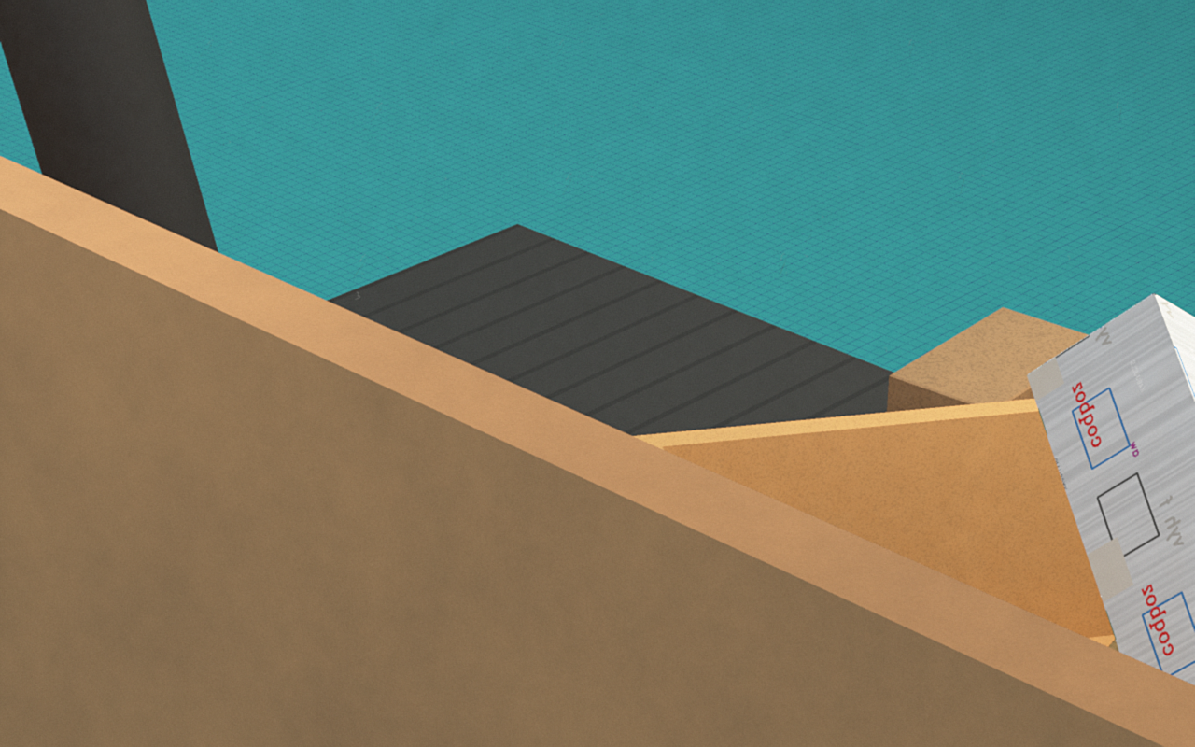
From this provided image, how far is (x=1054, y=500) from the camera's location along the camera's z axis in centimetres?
123.3

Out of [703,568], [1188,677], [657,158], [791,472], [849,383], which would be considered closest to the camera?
[703,568]

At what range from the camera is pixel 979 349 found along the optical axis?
1.321 m

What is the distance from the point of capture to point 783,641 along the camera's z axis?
21.21 inches

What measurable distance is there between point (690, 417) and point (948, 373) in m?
0.202

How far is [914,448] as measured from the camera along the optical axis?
1.206 metres

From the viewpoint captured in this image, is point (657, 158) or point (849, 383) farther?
point (657, 158)

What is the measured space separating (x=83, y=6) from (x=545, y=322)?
22.28 inches

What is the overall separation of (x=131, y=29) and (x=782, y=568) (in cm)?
57.7

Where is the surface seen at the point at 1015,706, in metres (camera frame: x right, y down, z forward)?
(0.074, 0.059, 0.502)

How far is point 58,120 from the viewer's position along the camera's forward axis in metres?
1.050

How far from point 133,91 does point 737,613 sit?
564 mm

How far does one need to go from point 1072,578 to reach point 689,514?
730 mm

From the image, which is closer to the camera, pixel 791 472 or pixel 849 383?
pixel 791 472

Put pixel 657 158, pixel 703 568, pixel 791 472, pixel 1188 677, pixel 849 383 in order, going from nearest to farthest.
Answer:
pixel 703 568
pixel 1188 677
pixel 791 472
pixel 849 383
pixel 657 158

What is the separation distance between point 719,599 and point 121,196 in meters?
0.564

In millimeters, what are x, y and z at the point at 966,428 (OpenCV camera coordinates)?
(157, 23, 1207)

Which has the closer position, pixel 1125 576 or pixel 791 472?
pixel 1125 576

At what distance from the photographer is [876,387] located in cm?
149.7

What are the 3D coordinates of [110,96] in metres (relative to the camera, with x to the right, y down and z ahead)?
(-0.179, -0.102, 1.047)

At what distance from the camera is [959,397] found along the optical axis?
1277 mm

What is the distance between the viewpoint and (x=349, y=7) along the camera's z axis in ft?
13.014

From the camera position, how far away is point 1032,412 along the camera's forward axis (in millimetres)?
1211
